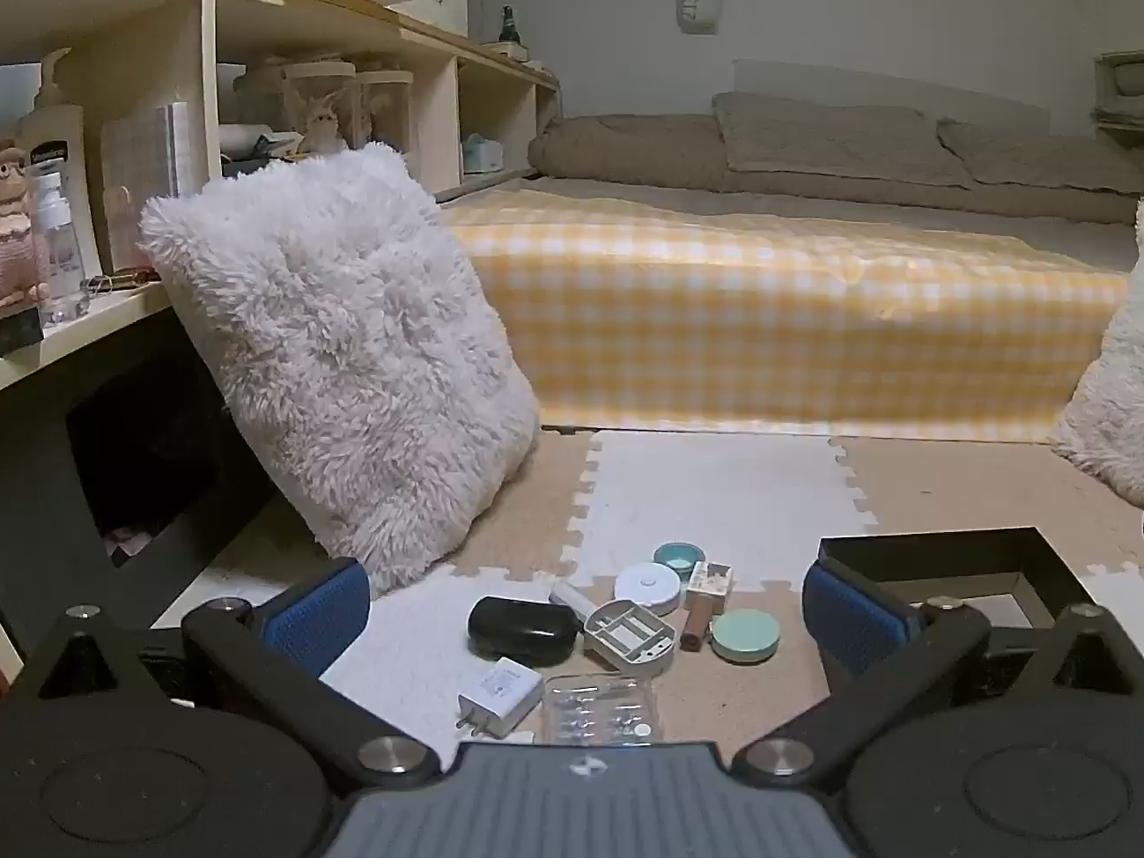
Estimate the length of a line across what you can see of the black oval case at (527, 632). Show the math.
Physical size ≈ 7.9 cm
Opposite edges: (467, 620), (575, 642)
Apparent size = √((575 − 467)² + (642 − 620)²) = 110 px
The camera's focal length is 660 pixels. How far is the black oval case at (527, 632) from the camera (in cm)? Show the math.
Depth = focal length × physical size ÷ apparent size = 660 × 7.9 ÷ 110 = 47.4 cm
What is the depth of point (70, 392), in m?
0.365
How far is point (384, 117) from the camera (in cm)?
102.5
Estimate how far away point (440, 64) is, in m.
1.024
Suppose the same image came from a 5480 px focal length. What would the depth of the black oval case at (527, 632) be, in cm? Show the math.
Depth = focal length × physical size ÷ apparent size = 5480 × 7.9 ÷ 110 = 393.6 cm
